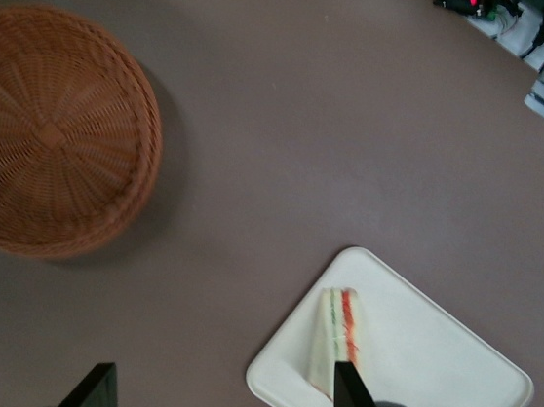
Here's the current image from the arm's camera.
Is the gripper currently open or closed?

The gripper is open.

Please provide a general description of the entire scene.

The photo looks down on a plain brownish-grey surface with a round woven basket at the upper left and a white rectangular tray at the lower right. A wedge-shaped item with white, red and green layers, resembling a sandwich, rests on the tray. Dark gripper fingers show at the bottom edge, and part of some equipment with a red light is visible in the upper right corner.

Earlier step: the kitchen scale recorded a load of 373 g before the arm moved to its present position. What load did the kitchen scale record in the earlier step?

The kitchen scale recorded a load of 373 g.

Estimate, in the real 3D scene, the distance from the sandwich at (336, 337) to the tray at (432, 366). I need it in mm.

155 millimetres.

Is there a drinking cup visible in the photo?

No, there is not.

